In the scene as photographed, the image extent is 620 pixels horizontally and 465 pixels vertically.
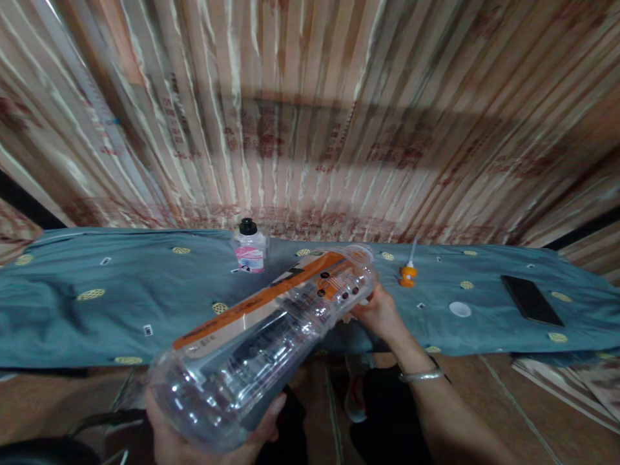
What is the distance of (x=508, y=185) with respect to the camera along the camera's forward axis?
3.407ft

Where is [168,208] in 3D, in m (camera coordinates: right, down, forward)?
(-0.721, -0.158, 1.036)

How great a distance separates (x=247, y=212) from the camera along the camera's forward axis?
1117mm

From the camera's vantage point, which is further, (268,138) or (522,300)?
(268,138)

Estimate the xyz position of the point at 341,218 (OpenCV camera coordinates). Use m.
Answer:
(0.172, -0.101, 1.164)

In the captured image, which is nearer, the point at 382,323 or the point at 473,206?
the point at 382,323

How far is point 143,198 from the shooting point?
0.950 meters

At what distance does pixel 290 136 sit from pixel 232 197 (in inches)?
18.75

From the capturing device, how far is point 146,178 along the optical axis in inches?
33.80

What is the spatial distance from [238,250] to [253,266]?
74 millimetres

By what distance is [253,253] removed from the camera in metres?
0.395

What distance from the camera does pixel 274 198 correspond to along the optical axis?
1.072 meters

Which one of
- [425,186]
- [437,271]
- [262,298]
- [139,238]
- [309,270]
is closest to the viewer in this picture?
[262,298]

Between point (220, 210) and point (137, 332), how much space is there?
86.7 cm

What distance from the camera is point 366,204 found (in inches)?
43.53

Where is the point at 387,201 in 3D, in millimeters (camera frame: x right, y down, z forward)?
(393, -204, 1068)

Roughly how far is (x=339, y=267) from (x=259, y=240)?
0.286m

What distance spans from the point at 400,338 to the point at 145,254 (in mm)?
569

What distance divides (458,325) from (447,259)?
0.256 meters

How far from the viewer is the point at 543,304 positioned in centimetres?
54.1

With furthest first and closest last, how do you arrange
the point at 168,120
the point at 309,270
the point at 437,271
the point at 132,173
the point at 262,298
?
1. the point at 132,173
2. the point at 168,120
3. the point at 437,271
4. the point at 309,270
5. the point at 262,298

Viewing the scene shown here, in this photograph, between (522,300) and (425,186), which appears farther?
(425,186)

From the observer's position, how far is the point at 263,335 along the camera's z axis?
13.2 centimetres
